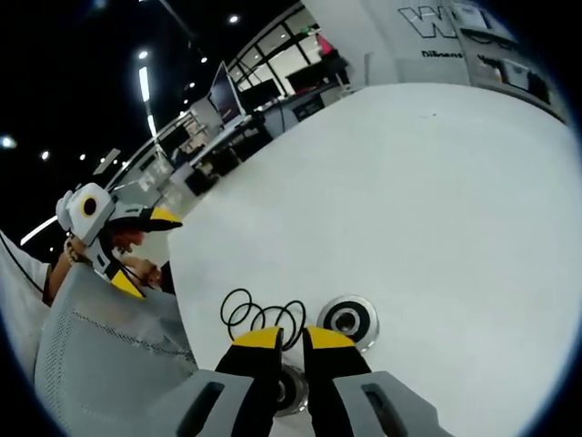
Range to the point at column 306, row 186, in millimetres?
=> 286 millimetres
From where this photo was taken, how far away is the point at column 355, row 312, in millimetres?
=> 111 millimetres
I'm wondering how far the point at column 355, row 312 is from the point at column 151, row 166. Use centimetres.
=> 565.2 centimetres
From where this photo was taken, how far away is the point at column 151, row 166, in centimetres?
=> 387.6 centimetres
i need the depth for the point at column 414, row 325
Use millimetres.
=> 101 millimetres
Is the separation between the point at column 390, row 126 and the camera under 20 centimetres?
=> no
